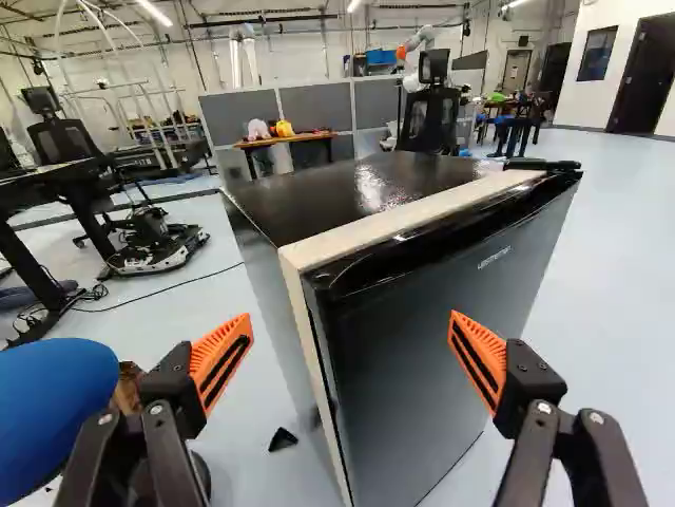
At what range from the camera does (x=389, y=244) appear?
222 millimetres

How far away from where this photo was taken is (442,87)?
158.9cm

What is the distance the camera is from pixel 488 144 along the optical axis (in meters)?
4.669

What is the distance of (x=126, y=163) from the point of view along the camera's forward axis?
4072mm

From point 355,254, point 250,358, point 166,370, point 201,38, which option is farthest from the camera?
point 201,38

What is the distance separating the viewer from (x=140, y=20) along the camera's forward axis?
15.232ft

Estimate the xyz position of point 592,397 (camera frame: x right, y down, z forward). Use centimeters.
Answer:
(81.0, 44.1, 81.1)

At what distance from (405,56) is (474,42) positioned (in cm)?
498.1

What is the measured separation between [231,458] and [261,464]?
9.8 centimetres

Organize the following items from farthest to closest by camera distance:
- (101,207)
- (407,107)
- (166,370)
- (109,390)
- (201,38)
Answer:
(201,38) → (101,207) → (407,107) → (109,390) → (166,370)

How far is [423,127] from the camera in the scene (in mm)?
1751

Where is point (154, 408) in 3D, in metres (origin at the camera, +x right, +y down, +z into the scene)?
(-0.080, 0.059, 0.102)

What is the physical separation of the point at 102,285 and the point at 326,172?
2075 mm

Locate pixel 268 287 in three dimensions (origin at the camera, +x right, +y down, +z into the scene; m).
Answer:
(-0.111, 0.032, 0.349)

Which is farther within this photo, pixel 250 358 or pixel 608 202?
pixel 608 202

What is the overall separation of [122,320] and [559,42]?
9693 millimetres

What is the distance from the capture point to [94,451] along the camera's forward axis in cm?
8.7

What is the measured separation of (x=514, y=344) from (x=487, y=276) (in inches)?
8.07

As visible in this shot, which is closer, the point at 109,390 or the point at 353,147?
the point at 109,390

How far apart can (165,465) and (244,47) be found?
3.581 meters

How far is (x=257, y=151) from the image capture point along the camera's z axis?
2.925 meters

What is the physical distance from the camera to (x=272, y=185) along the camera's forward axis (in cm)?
41.5

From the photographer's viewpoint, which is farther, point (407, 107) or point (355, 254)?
point (407, 107)
